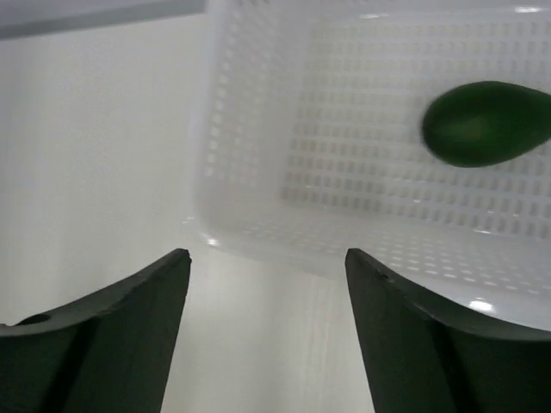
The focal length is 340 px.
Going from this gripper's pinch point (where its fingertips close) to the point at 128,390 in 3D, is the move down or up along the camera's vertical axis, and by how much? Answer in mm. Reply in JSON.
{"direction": "down", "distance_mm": 27}

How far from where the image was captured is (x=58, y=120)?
443 millimetres

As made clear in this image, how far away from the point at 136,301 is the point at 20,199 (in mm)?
483

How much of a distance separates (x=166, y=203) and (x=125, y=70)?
178 mm

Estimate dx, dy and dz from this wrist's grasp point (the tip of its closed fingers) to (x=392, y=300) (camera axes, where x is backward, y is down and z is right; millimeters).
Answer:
(54, 6, 37)

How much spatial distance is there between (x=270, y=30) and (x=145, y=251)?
26.4cm

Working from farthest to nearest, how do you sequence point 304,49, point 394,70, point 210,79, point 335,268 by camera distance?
1. point 304,49
2. point 394,70
3. point 210,79
4. point 335,268

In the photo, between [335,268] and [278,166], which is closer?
[335,268]

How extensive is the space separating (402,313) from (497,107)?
0.218 meters

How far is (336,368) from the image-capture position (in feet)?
0.988

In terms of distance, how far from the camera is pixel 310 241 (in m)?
0.242

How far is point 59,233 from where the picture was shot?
42.7cm

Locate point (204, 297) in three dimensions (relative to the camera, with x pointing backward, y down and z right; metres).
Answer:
(-0.351, 0.092, -0.074)

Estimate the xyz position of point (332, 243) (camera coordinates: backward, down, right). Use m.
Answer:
(-0.247, 0.025, 0.042)

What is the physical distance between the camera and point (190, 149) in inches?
9.91

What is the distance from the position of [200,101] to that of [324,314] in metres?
0.211

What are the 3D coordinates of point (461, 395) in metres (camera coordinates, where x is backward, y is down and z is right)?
(-0.063, 0.035, 0.035)

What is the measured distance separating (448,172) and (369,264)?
7.79 inches

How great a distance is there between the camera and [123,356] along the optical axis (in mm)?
84

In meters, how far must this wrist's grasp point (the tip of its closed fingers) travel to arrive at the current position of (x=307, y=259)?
0.069

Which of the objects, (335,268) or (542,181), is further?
(542,181)

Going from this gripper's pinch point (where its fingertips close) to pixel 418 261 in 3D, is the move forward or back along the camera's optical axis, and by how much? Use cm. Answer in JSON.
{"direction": "forward", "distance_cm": 7.6}

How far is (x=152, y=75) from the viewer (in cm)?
39.5

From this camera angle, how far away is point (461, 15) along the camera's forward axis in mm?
283

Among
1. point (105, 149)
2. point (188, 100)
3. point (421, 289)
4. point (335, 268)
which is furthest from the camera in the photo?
point (105, 149)

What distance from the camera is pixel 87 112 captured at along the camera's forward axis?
426mm
